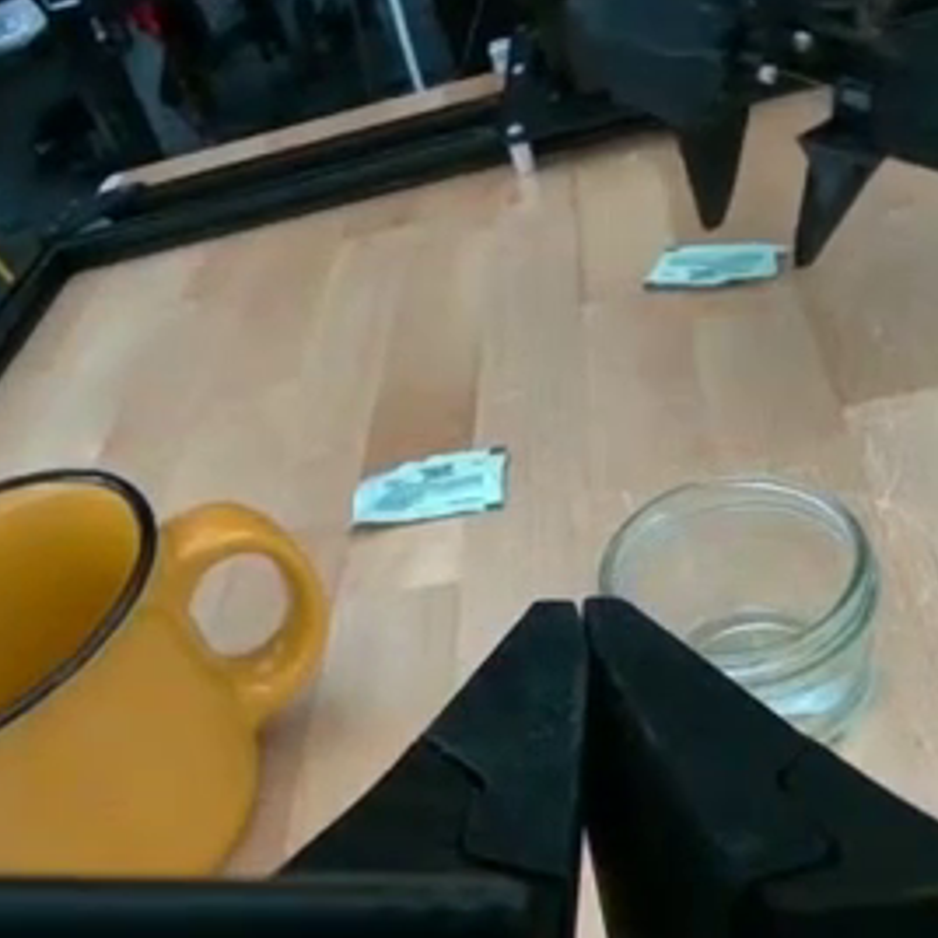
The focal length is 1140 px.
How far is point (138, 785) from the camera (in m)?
0.298
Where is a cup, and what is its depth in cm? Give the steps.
Location: (736, 558)
Opposite edges: (655, 502), (871, 652)
Span in pixels = sqrt((871 - 655)^2 + (652 - 502)^2) = 263 px
Real span: about 7.2 cm
Depth = focal length * real span / span in pixels = 1140 * 7.2 / 263 = 31.2 cm
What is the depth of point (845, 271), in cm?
50.1
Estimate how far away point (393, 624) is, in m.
0.398
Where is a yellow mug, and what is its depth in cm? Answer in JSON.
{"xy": [5, 764], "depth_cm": 26.7}
